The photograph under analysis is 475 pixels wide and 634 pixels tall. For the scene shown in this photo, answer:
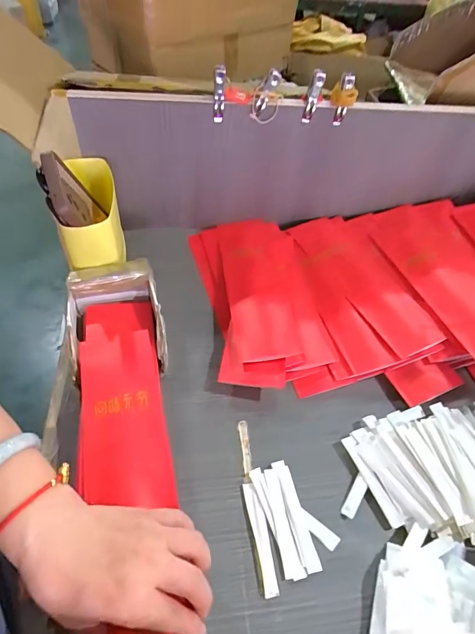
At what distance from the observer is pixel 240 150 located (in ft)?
1.815

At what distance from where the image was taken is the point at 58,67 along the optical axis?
31.03 inches

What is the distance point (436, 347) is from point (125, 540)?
395 millimetres

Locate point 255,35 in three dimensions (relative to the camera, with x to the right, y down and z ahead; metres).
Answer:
(0.041, -0.632, 0.850)

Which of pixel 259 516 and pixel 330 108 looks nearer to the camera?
pixel 259 516

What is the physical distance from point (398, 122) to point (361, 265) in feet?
0.662

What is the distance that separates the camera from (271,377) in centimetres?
43.2

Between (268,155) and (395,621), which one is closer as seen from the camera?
(395,621)

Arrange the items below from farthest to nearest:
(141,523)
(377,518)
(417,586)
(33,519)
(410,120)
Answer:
(410,120) → (377,518) → (417,586) → (141,523) → (33,519)

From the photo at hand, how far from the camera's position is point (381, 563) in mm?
338

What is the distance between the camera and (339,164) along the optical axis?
583 mm

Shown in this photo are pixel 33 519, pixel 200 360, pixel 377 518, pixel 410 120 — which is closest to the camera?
pixel 33 519

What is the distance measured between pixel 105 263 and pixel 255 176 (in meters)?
0.286

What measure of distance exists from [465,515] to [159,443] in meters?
0.298

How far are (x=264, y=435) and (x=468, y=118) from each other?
0.510 metres

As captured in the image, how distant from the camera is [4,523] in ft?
0.799

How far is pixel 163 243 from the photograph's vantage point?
60.6 centimetres

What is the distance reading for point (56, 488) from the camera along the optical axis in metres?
0.269

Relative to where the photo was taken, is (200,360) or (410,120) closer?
(200,360)

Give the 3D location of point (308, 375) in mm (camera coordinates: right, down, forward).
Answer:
(86, 70, 457)

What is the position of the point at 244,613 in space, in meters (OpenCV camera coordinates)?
(0.006, 0.245, 0.313)

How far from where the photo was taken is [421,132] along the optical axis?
539 mm

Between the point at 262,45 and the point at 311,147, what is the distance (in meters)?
0.512
